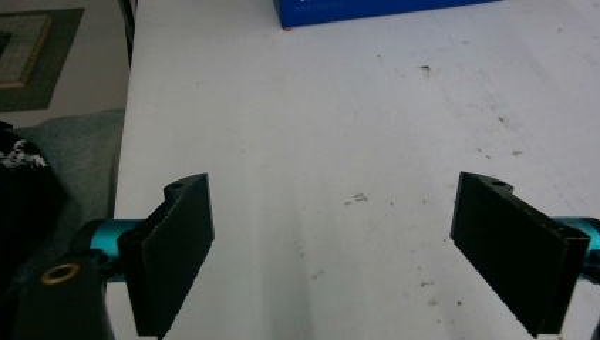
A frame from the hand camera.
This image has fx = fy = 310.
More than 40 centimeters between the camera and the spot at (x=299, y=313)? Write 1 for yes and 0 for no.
0

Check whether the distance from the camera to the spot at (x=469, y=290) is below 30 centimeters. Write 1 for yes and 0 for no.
1

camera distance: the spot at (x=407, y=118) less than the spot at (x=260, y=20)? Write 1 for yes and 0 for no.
1

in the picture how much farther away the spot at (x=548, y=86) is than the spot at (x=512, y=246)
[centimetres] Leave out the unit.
18.8

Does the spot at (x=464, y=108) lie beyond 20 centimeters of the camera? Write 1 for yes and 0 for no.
1

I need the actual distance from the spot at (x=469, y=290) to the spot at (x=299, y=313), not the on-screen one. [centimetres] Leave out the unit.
10.2

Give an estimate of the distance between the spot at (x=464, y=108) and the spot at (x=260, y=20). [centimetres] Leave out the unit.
20.9

